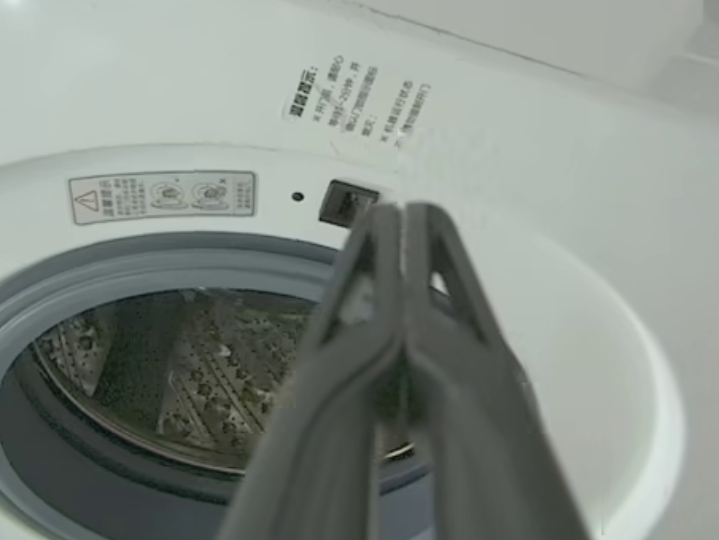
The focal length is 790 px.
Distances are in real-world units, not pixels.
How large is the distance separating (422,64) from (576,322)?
0.181 metres

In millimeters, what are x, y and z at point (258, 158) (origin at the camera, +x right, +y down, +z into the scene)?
(-43, -48, 331)

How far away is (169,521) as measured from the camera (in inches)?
23.51

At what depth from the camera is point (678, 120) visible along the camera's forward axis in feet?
0.960

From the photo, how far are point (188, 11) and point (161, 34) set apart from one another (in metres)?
0.014

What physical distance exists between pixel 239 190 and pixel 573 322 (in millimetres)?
181

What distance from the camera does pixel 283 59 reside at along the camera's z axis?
277mm

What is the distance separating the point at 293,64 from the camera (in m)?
0.278

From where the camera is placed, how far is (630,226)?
0.327 meters

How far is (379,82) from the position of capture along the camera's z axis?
0.282 meters

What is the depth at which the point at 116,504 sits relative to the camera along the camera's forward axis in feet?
1.914

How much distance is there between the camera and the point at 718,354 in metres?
0.384

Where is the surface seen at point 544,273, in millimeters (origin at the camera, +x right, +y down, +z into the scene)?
(88, 1, 374)

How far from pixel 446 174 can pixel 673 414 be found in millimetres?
211

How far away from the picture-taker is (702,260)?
340 mm

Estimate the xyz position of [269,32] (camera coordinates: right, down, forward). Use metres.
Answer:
(-0.032, -0.083, 0.270)

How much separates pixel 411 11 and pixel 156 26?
0.294 ft

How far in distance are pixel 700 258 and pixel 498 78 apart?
0.133 meters
